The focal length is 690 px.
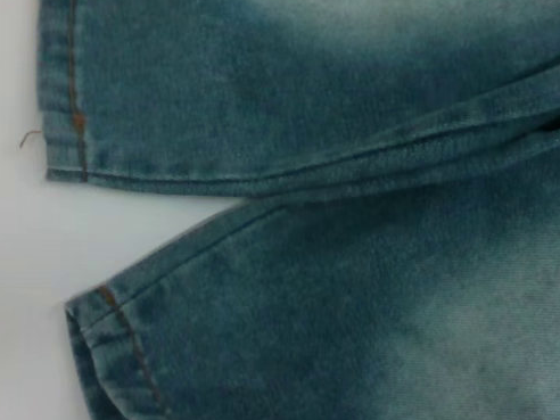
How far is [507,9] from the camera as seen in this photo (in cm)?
26.8

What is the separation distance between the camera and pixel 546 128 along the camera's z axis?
9.87 inches

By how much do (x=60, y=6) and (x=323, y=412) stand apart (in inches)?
7.52

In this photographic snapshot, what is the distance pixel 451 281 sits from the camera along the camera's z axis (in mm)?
256

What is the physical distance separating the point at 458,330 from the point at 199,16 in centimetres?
15.6

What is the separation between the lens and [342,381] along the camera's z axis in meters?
0.253

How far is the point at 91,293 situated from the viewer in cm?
26.4

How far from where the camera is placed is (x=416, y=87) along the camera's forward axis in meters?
0.264

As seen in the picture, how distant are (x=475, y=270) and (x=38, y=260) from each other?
16.6 cm

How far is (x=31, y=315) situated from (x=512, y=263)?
0.182 meters

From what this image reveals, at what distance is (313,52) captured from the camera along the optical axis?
27.2cm

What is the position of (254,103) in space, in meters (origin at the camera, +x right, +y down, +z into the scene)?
(-0.010, -0.042, 0.269)

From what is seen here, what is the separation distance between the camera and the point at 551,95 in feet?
0.818

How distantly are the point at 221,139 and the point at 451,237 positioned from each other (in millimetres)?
94

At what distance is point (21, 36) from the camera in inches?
11.28

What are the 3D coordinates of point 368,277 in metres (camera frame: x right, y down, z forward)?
(0.033, 0.025, 0.258)

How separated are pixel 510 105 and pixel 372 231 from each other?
0.215 feet

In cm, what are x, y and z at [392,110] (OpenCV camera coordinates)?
(4.2, -3.7, 26.3)
